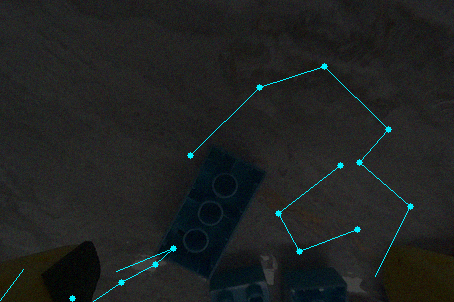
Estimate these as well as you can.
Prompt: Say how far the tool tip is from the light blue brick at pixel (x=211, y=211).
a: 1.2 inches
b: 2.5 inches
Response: b

